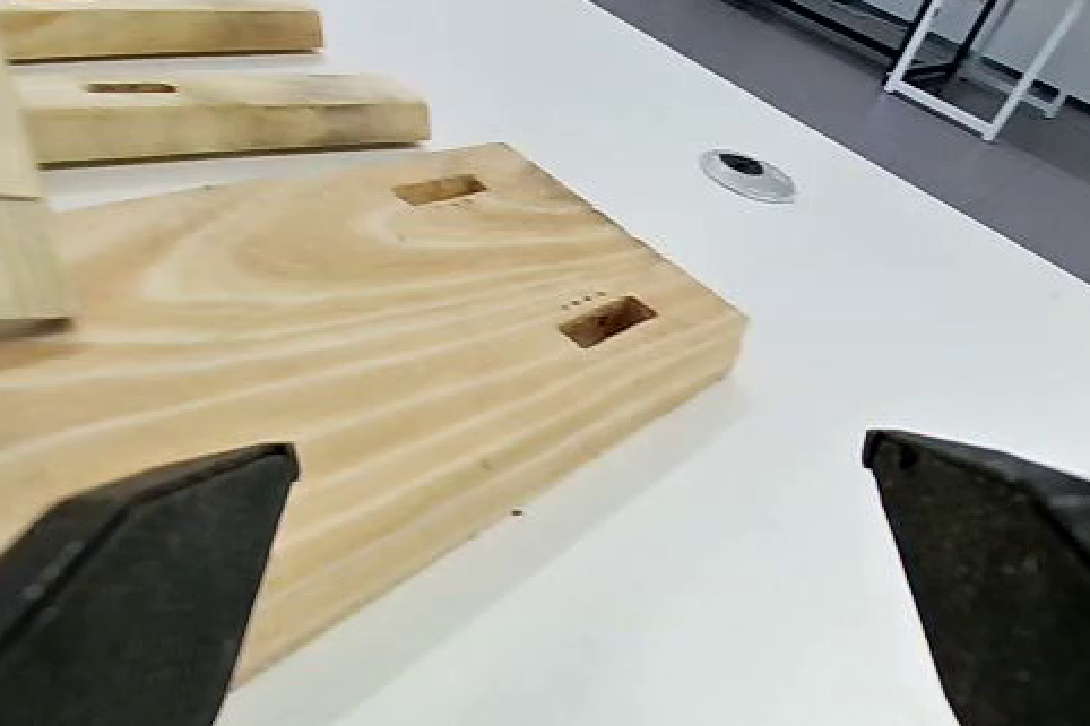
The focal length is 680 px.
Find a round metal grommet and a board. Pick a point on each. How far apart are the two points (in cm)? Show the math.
Round metal grommet: at (751, 177), depth ≈ 39.4 cm
Board: at (435, 322), depth ≈ 19.9 cm
Difference across the image ≈ 16.5 cm
Depth difference = 39.4 - 19.9 = 19.5 cm
Straight-line distance = √(difference across the image² + depth difference²) = √(16.5² + 19.5²) = 25.5 cm
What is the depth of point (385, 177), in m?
0.251
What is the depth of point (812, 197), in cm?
39.7
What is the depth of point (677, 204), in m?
0.354
